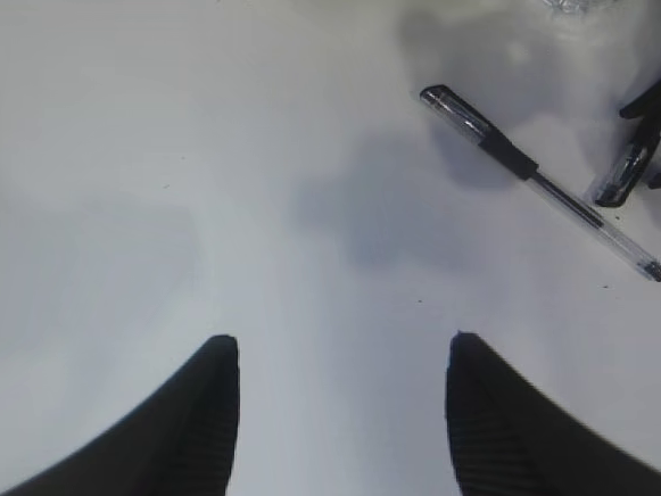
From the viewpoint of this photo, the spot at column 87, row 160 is 26.4cm away.
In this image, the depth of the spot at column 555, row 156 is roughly 28.5cm.
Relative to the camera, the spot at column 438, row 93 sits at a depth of 27.7cm.
